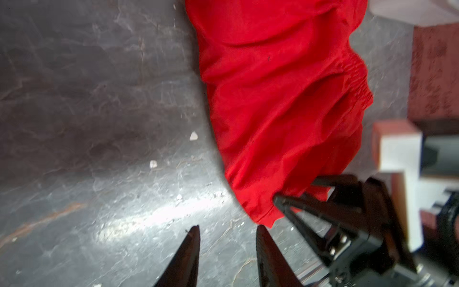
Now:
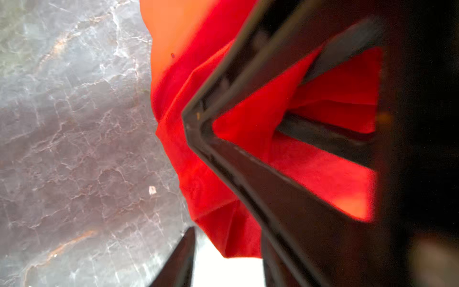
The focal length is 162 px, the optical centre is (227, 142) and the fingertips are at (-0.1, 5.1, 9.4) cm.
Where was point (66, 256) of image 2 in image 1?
[36, 237]
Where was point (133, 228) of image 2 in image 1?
[131, 197]
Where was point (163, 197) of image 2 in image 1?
[163, 170]
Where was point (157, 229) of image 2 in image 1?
[156, 195]
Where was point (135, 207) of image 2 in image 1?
[135, 179]
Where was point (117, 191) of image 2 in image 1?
[113, 165]
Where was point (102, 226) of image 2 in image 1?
[93, 199]
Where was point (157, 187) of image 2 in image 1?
[158, 161]
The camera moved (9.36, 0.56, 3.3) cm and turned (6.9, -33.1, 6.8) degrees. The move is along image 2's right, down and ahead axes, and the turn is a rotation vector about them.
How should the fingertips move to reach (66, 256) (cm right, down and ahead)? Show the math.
Match in image 1: (36, 237)
Lens distortion: small
Without the rotation = (36, 237) rotated by (-6.9, 33.1, -6.8) degrees = (182, 240)
Parallax in x = 182 - 66 = 116 px
Pixels from centre = 182 - 227 = -45 px
Depth = (focal length * move right - pixels from centre * move ahead) / parallax = (162 * 9.36 - (-45) * 3.3) / 116 = (1516.32 - (-148.5)) / 116 = 1664.82 / 116 = 14.4 cm
Right of the camera ~ -14.4 cm
Down from the camera ~ 9.6 cm
Offset = (right, down, depth) - fingertips = (-14.4, 9.6, 14.4) - (-0.1, 5.1, 9.4) = (-14.3, 4.5, 5.0) cm
Would the fingertips close on that exact spot? no
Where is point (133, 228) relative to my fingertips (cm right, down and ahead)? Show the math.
Match in image 1: (131, 197)
Lens distortion: small
Without the rotation = (131, 197) rotated by (-6.9, 33.1, -6.8) degrees = (239, 216)
Parallax in x = 239 - 133 = 106 px
Pixels from centre = 239 - 227 = 12 px
Depth = (focal length * move right - pixels from centre * move ahead) / parallax = (162 * 9.36 - 12 * 3.3) / 106 = (1516.32 - 39.6) / 106 = 1476.72 / 106 = 13.9 cm
Right of the camera ~ -8.1 cm
Down from the camera ~ 7.0 cm
Offset = (right, down, depth) - fingertips = (-8.1, 7.0, 13.9) - (-0.1, 5.1, 9.4) = (-8.0, 1.9, 4.5) cm
Would the fingertips close on that exact spot? no
